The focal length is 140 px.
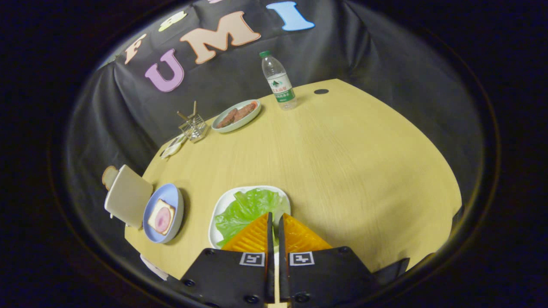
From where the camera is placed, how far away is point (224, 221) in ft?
0.582

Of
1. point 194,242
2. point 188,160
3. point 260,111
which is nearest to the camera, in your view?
point 194,242

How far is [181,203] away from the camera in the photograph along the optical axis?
0.833 ft

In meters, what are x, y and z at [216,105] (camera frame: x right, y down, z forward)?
(-0.355, -0.348, 0.773)

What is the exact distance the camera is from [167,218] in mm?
230

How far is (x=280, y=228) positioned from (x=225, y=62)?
84.1cm

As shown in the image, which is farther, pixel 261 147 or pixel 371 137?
pixel 261 147

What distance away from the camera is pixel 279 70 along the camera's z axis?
0.356 metres

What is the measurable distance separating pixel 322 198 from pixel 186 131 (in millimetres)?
556

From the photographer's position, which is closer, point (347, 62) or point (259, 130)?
point (259, 130)

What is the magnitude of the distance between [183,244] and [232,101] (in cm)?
81.9

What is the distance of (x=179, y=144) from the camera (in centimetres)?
58.0

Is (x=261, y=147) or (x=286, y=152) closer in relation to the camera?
(x=286, y=152)

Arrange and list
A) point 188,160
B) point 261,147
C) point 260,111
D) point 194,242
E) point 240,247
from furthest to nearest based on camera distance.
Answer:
point 260,111 > point 188,160 > point 261,147 > point 194,242 > point 240,247

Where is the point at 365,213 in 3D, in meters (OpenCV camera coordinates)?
(0.125, 0.093, 0.149)

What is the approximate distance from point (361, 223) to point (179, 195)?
37.0 cm

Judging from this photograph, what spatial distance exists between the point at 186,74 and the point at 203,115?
343mm

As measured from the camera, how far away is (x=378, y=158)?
0.204 metres

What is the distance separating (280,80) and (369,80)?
61.0 centimetres

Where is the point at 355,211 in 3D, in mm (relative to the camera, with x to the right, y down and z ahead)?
(113, 91, 158)

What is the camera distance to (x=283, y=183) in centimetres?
24.3

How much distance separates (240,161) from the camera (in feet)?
1.097

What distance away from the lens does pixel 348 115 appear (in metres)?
0.323
